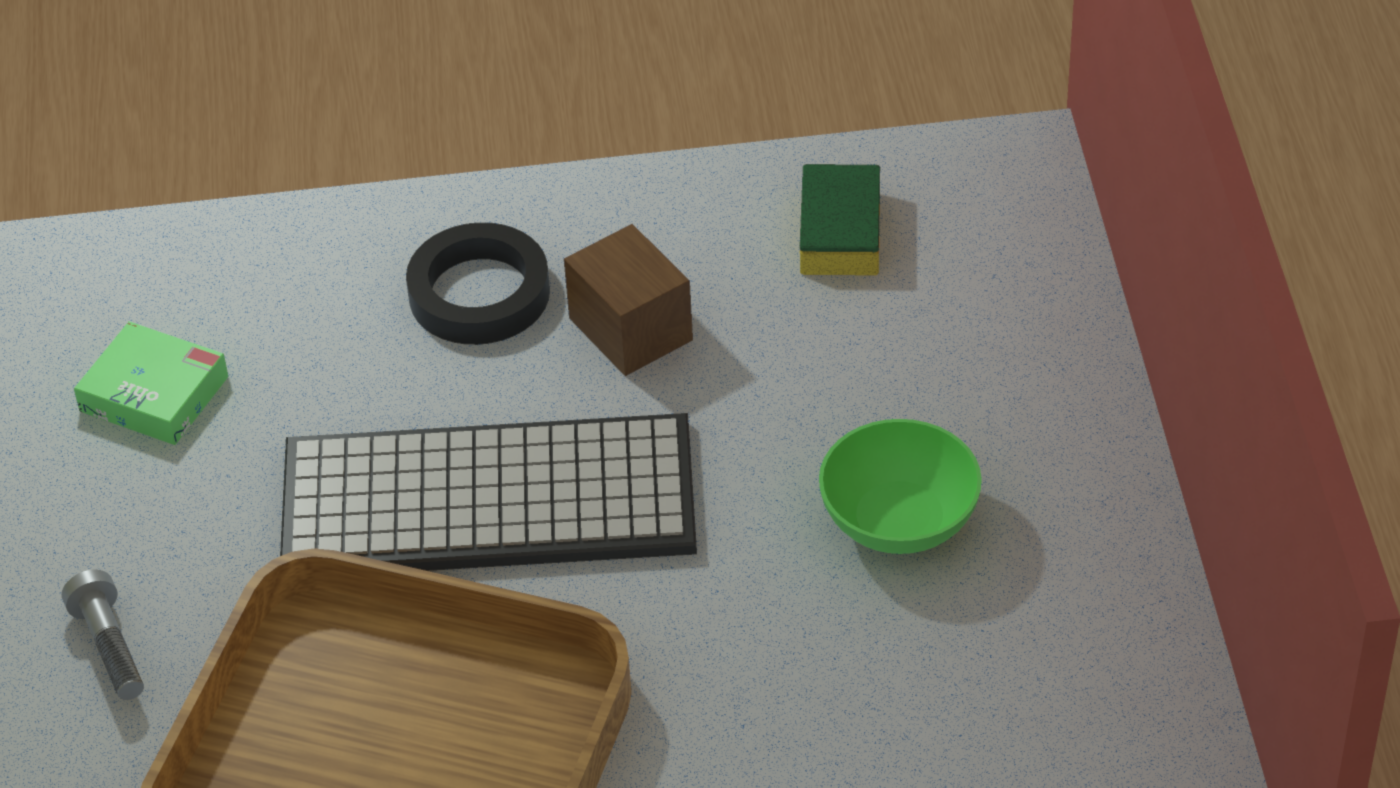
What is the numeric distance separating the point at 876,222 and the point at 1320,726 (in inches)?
26.09

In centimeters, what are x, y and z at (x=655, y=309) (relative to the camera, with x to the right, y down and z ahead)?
(-3.3, -6.4, 246.1)

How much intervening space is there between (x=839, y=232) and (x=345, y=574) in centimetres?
48.8

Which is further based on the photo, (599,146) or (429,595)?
(599,146)

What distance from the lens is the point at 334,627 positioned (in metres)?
2.33

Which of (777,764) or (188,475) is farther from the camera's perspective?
(188,475)

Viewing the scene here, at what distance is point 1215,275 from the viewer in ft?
7.21

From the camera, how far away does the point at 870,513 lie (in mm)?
2383

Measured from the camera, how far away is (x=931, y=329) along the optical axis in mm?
2512

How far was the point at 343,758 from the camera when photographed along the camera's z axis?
225.0cm

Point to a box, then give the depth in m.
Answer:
(151, 382), 2.466 m

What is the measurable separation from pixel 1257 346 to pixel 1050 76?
1538 millimetres

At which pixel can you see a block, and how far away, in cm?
(628, 299), 245.3 cm

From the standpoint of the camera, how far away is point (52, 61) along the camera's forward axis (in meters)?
3.67

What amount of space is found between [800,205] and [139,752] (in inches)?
27.79

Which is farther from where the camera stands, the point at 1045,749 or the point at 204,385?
the point at 204,385

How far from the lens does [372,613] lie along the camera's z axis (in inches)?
92.00

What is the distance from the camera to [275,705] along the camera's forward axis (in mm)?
2284

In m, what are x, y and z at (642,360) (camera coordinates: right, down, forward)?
(-0.044, -0.025, 2.490)
